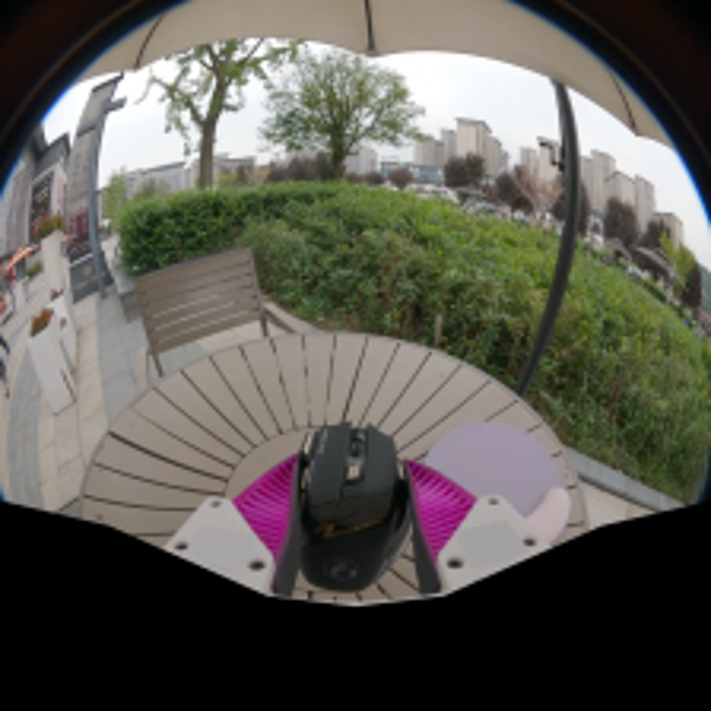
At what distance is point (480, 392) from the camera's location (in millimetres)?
493

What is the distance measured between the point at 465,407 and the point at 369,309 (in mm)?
1602

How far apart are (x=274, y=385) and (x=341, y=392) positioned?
12.1 centimetres

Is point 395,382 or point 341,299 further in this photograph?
point 341,299

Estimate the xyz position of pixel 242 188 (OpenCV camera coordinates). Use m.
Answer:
(-1.477, -2.161, 2.932)

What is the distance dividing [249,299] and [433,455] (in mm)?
904

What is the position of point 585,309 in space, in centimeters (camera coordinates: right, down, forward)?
(132.6, -25.9, 116.5)

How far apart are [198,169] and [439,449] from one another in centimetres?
510.5

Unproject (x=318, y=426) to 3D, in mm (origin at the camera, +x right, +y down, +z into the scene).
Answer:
(-57, 111, 414)

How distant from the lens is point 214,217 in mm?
2757

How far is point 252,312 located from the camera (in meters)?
1.029

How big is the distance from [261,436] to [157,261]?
3.197 m

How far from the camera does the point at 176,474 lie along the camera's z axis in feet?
1.003

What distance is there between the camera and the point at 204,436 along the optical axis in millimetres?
372

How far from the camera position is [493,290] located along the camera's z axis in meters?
1.420

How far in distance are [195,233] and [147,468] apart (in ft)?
10.681

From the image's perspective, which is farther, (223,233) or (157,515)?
(223,233)

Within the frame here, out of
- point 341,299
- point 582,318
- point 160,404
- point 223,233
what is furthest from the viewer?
point 223,233

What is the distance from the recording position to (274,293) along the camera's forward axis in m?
2.526

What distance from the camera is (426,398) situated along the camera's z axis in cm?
47.5

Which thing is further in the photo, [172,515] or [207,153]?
[207,153]

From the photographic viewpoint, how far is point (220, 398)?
446 mm

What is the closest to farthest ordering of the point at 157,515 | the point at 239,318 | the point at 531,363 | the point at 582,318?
1. the point at 157,515
2. the point at 531,363
3. the point at 239,318
4. the point at 582,318
